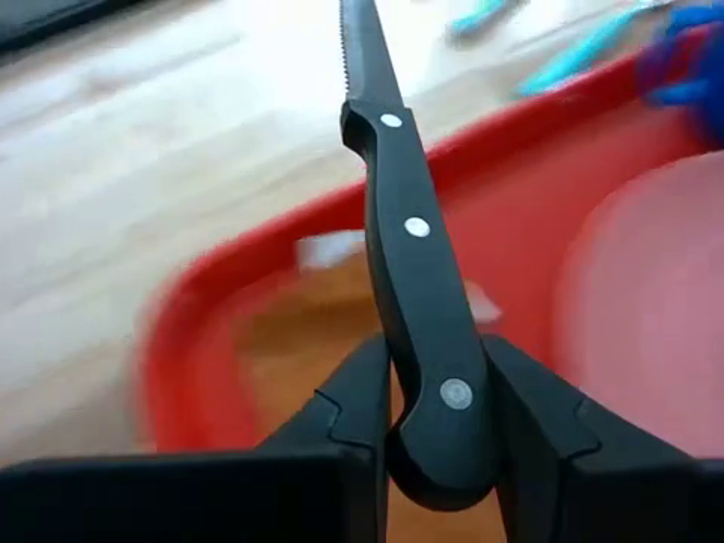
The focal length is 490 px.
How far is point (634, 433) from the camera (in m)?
0.06
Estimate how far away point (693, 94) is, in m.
0.28
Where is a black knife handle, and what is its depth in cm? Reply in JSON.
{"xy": [444, 445], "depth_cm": 8.1}
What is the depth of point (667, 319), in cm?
25.1
